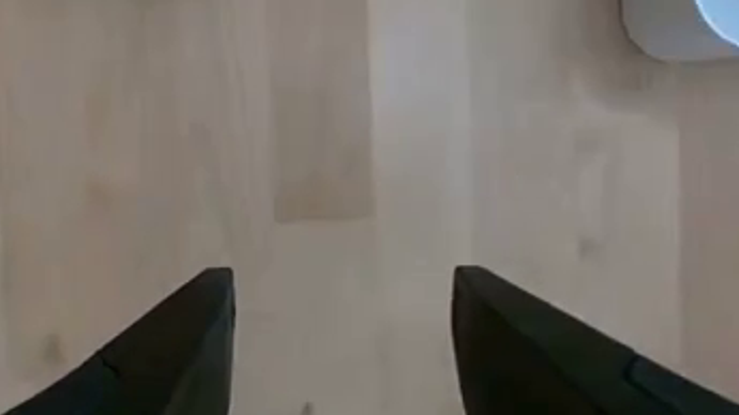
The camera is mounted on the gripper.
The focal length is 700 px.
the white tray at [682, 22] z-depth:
27.3 centimetres
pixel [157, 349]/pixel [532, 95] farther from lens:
Pixel [532, 95]
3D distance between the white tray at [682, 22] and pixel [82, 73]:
26.2 centimetres
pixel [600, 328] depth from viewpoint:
34.3 centimetres
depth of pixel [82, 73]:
32.4 centimetres
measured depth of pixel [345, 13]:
32.7 centimetres
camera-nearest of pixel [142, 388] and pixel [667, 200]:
Pixel [142, 388]
